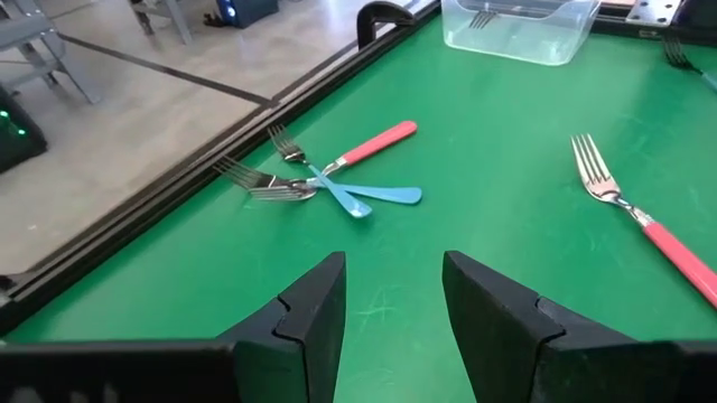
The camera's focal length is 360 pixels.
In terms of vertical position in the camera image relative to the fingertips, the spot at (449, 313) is further down.
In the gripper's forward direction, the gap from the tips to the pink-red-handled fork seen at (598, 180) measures 21 cm.
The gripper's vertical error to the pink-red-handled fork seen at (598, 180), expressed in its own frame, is 3 cm down.
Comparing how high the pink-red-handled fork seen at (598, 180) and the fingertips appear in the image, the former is higher.
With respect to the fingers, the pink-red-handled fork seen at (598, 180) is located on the right.
